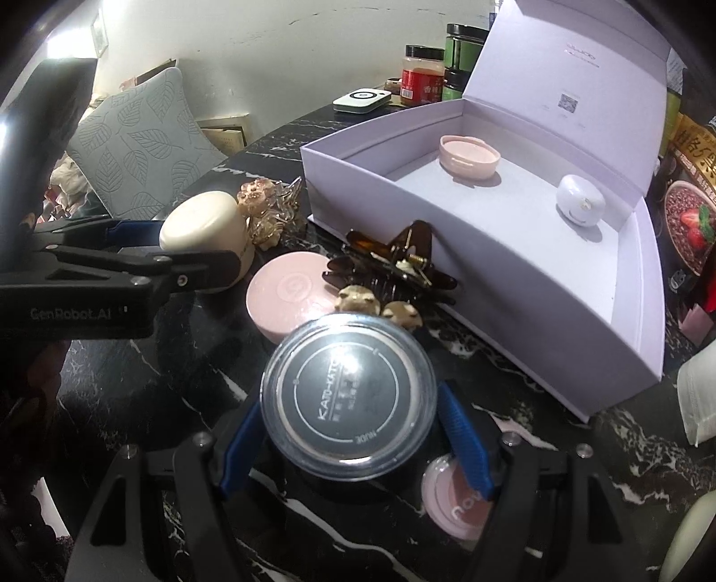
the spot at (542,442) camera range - 10.3 cm
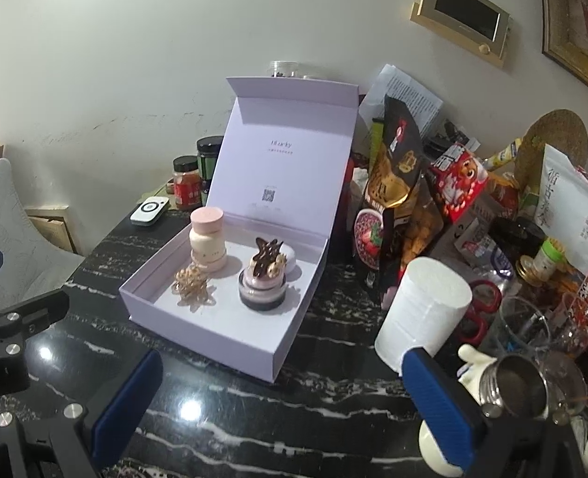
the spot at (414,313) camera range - 27.2 cm
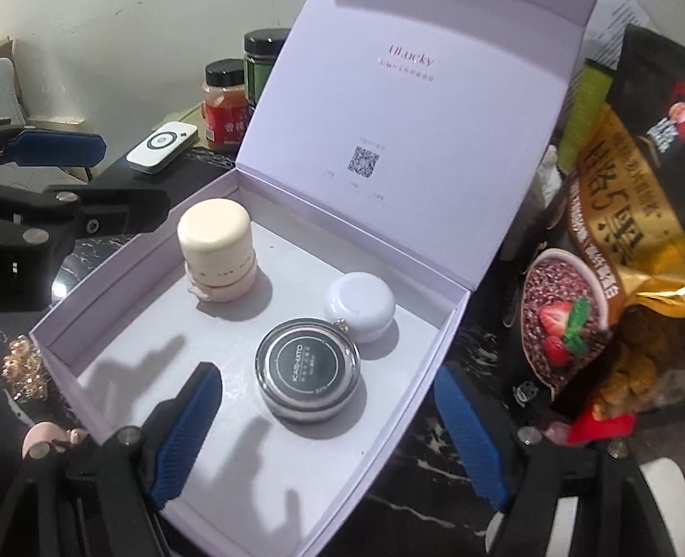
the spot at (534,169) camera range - 18.9 cm
